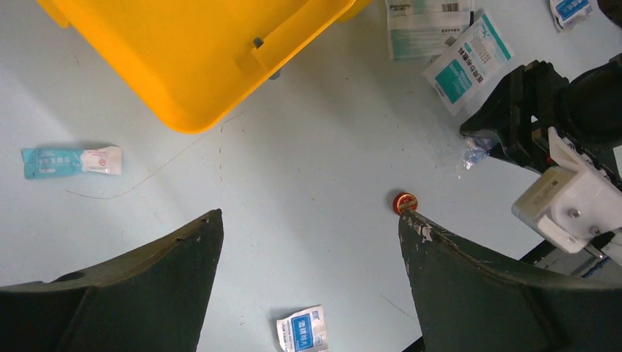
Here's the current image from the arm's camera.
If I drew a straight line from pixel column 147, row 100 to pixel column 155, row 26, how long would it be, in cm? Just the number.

5.1

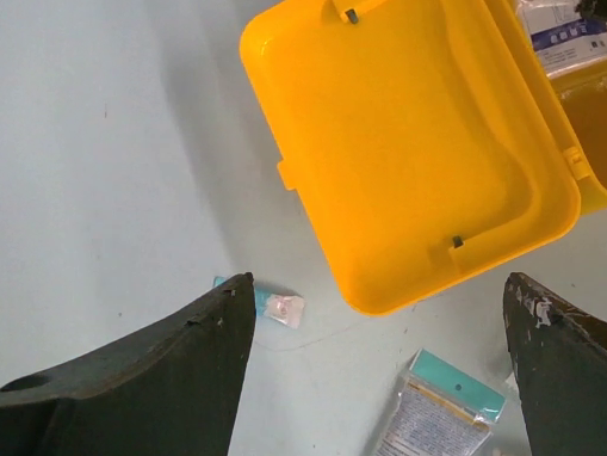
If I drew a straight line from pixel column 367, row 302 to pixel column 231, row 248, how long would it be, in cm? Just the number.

14.3

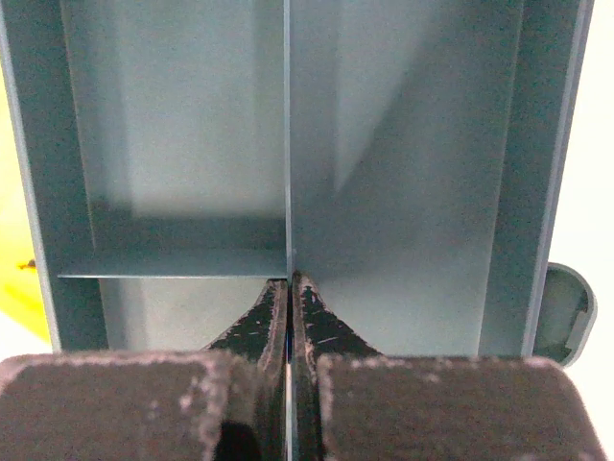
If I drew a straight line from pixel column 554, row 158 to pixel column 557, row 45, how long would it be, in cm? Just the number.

3.3

